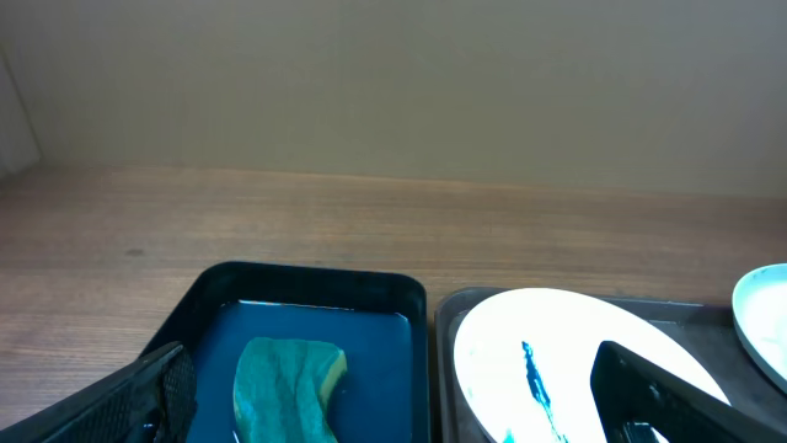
Operator: the sponge less than 10 cm from the end effector fingertips
Return a boolean.
Robot: false
Operator: Which way should I jog the tool to line it up with the plate at <531, 334>, left or right?
Robot: The plate at <531, 334>? right.
Operator: How far past the fingertips, in the pointing direction, is the plate at <531, 334>?
Robot: 19.2 cm.
